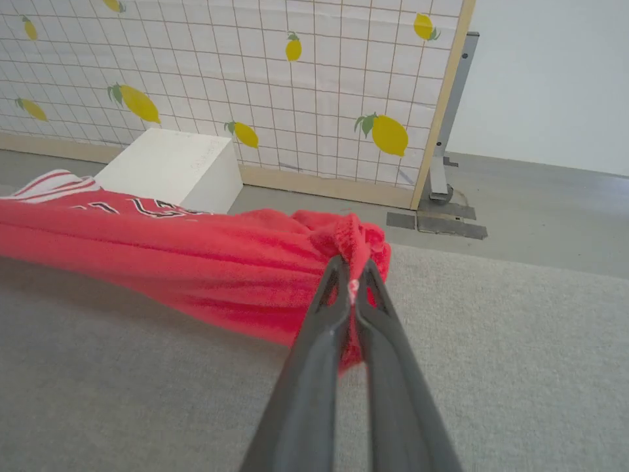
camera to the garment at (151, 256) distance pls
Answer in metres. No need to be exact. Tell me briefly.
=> It's about 0.16 metres away.
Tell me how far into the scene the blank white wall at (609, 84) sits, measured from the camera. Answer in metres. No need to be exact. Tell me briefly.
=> Depth: 0.65 metres.
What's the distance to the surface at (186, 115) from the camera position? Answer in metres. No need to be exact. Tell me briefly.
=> The camera is 0.78 metres from the surface at (186, 115).
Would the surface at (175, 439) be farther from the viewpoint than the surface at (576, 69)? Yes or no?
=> No.
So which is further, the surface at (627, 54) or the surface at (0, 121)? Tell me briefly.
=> The surface at (0, 121) is deeper.
